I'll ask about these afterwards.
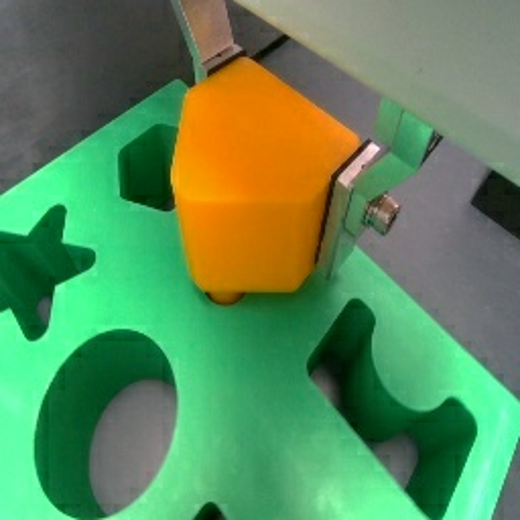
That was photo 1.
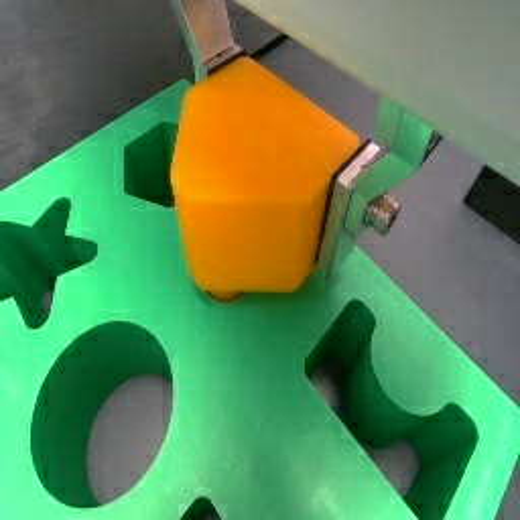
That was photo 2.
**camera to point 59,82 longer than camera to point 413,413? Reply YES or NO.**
YES

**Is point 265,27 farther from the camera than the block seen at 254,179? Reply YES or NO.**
YES

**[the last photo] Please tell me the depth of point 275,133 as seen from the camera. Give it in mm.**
110 millimeters

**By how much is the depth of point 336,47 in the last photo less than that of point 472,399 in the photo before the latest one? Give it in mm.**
64 millimeters

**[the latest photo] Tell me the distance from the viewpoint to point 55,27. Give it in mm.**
218 millimeters

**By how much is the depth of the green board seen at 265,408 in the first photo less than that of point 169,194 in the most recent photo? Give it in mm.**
100 millimeters

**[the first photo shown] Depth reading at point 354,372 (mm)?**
156 millimeters

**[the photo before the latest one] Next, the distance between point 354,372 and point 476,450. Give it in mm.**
52 millimeters

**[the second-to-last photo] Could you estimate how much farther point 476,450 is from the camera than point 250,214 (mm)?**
23 millimeters

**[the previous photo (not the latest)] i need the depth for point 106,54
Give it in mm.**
234 millimeters

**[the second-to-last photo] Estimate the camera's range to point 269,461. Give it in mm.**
116 millimeters

